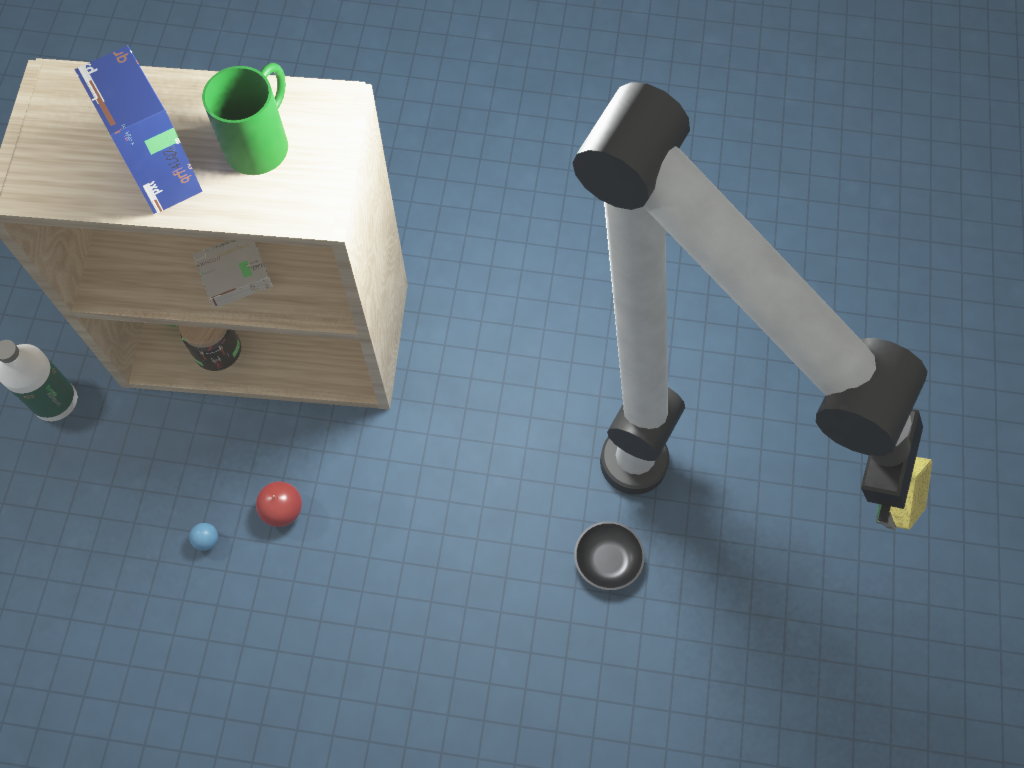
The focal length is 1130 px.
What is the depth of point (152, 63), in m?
1.99
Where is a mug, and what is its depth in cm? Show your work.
Position in the image: (256, 133)
Endpoints: (243, 66), (246, 174)
Span in pixels = sqrt((246 - 243)^2 + (174 - 66)^2) = 108 px
Real span ≈ 11.9 cm
Depth = focal length * real span / span in pixels = 1130 * 11.9 / 108 = 124.5 cm
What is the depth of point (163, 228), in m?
1.28
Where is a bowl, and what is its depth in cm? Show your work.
Position in the image: (609, 555)
Endpoints: (594, 525), (624, 586)
Span in pixels = sqrt((624 - 594)^2 + (586 - 525)^2) = 68 px
Real span ≈ 9.7 cm
Depth = focal length * real span / span in pixels = 1130 * 9.7 / 68 = 161.2 cm
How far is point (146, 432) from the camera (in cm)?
171.8
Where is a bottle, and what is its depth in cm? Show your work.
Position in the image: (36, 381)
Endpoints: (16, 396), (50, 362)
Span in pixels = sqrt((50 - 16)^2 + (396 - 362)^2) = 48 px
Real span ≈ 6.8 cm
Depth = focal length * real span / span in pixels = 1130 * 6.8 / 48 = 160.1 cm
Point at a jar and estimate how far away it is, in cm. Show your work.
Position in the image: (211, 346)
Endpoints: (187, 347), (240, 351)
Span in pixels = sqrt((240 - 187)^2 + (351 - 347)^2) = 53 px
Real span ≈ 8.4 cm
Depth = focal length * real span / span in pixels = 1130 * 8.4 / 53 = 179.1 cm
